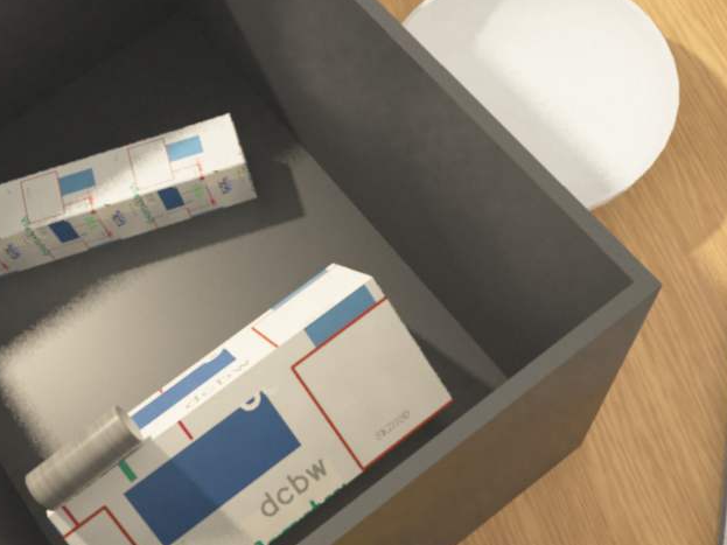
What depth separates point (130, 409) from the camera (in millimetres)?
576

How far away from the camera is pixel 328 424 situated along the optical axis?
493 mm

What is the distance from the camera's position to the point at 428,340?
1.903 feet

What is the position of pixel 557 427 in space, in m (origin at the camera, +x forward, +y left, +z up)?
(0.449, -0.082, -0.066)

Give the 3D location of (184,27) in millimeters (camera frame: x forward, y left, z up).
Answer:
(676, 116, 159)

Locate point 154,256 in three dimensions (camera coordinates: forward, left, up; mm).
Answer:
(612, 123, 10)

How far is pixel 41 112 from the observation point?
658 mm

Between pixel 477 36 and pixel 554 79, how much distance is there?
54 mm

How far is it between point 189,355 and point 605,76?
0.968 feet

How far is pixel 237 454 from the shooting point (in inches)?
18.92

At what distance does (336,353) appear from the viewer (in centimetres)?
49.0

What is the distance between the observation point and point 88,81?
66.5cm

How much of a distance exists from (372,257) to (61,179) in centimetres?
18.3

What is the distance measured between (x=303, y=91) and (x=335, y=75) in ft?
0.220

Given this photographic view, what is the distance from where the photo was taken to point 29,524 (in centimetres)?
53.4

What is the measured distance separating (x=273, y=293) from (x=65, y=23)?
20.7 cm

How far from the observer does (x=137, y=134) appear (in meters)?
0.646
